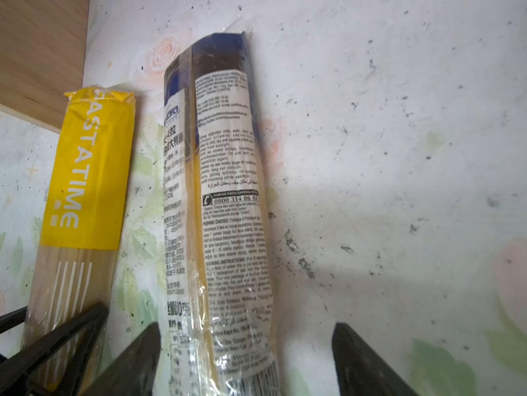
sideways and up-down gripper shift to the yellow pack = left: 14.1 centimetres, then up: 2.2 centimetres
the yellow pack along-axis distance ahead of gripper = 13.2 centimetres
